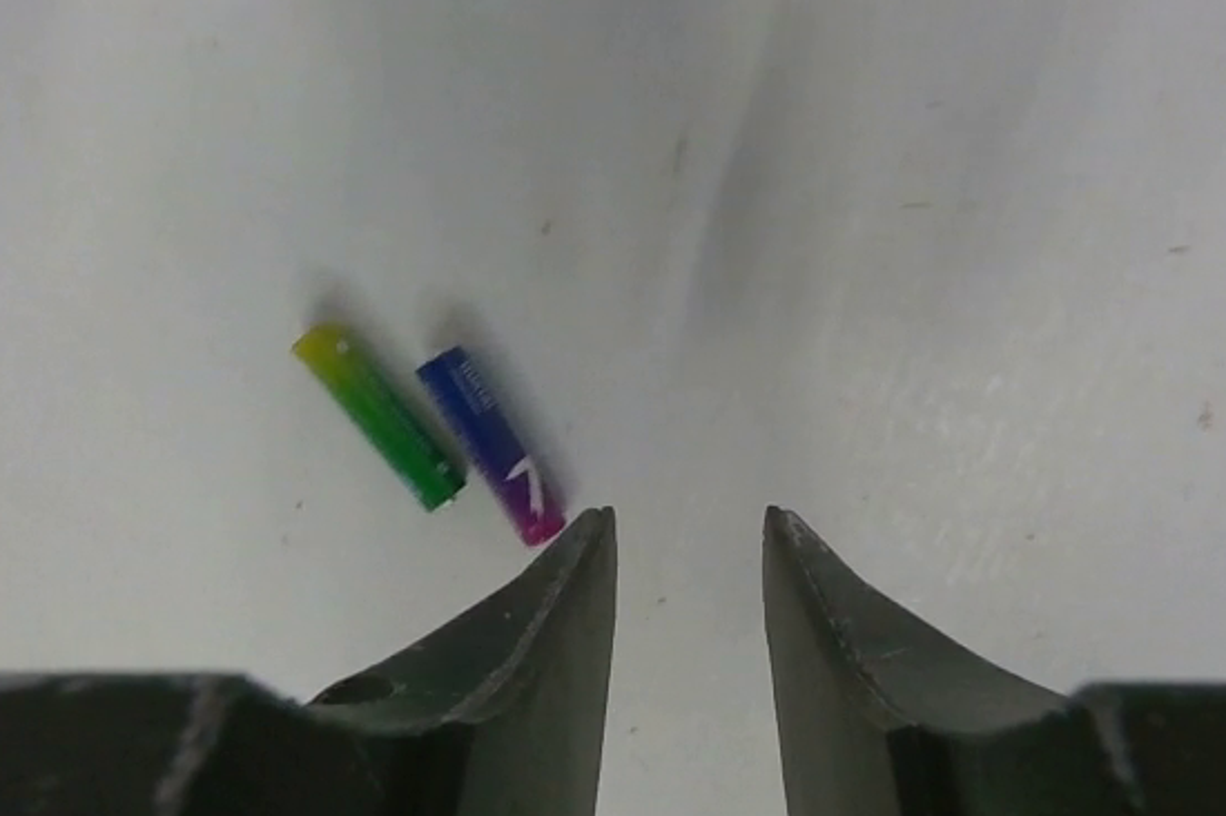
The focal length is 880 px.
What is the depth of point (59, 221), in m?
0.177
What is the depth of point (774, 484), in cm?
17.9
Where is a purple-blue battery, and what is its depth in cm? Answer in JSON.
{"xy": [449, 377], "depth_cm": 17.2}
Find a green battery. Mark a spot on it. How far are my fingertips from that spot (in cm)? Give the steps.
Where the fingertips would meet: at (687, 528), depth ≈ 14.9 cm
Green battery: at (331, 351), depth ≈ 17.2 cm
Forward = object depth − fingertip depth = 17.2 − 14.9 = 2.3 cm
Right of the fingertips ≈ -7.1 cm
Down from the fingertips ≈ -3.2 cm
Total distance = √(forward² + right² + down²) = √(2.3² + (-7.1)² + (-3.2)²) = 8.1 cm
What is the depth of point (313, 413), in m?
0.183
